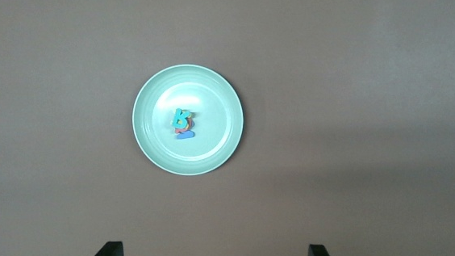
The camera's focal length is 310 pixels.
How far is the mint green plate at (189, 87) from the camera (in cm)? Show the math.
Physical size ≈ 20.0 cm
Edge pixels: (148, 80), (227, 159)
Apparent size = √((227 − 148)² + (159 − 80)²) = 112 px
Distance from the camera = focal length × physical size / apparent size = 310 × 20.0 / 112 = 55.4 cm
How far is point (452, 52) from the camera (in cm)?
57.0
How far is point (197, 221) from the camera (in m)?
0.611
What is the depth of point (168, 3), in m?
0.563
